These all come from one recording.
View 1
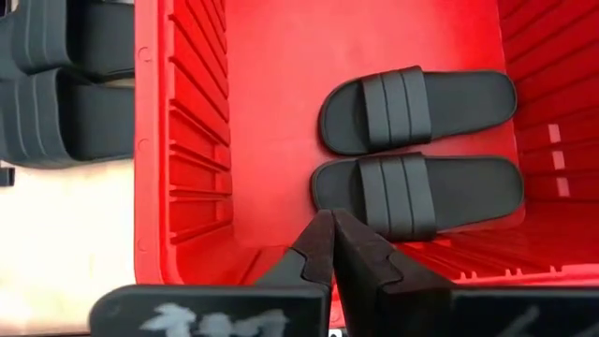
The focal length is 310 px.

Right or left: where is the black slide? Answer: right
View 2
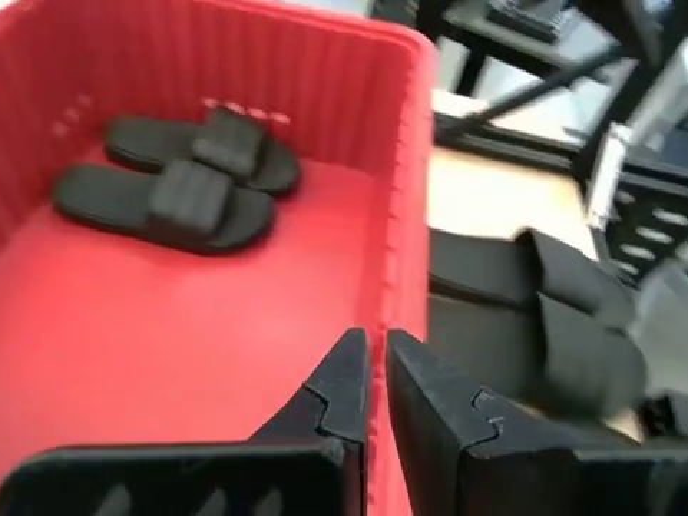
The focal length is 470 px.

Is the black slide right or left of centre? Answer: left
